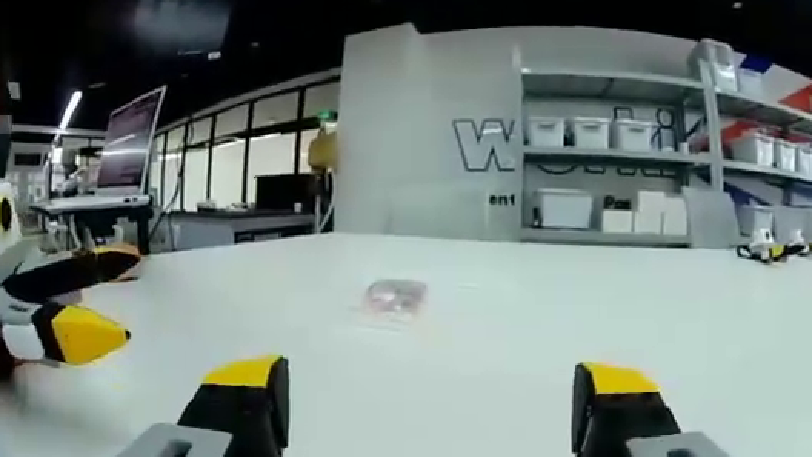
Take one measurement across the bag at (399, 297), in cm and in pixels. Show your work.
Actual size ~ 7.6 cm
Opposite edges: (363, 297), (425, 297)
Size in pixels = 425 - 363 = 62 px
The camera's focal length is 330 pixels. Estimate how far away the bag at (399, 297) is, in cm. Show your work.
Distance = focal length * actual size / size in pixels = 330 * 7.6 / 62 = 40.5 cm
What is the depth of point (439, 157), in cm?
386.1
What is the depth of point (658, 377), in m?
0.174
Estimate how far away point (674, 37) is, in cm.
288.9
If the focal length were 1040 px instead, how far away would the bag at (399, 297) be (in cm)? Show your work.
Distance = focal length * actual size / size in pixels = 1040 * 7.6 / 62 = 127.5 cm
